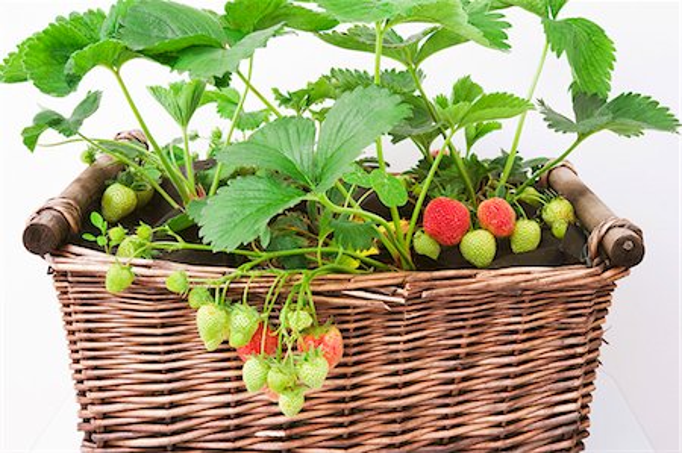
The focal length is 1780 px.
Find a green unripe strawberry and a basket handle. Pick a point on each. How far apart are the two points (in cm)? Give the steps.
Green unripe strawberry: at (212, 326), depth ≈ 108.0 cm
Basket handle: at (73, 203), depth ≈ 118.9 cm
Offset across the image ≈ 12.7 cm
Depth offset = 118.9 - 108.0 = 10.9 cm
Straight-line distance = √(offset across the image² + depth offset²) = √(12.7² + 10.9²) = 16.7 cm
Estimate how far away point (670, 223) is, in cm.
147.2
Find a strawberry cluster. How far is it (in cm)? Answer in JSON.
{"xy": [267, 344], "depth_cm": 110.8}
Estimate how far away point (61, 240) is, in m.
1.15
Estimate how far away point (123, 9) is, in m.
1.14
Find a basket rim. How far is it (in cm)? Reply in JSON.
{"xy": [164, 267], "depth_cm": 112.3}
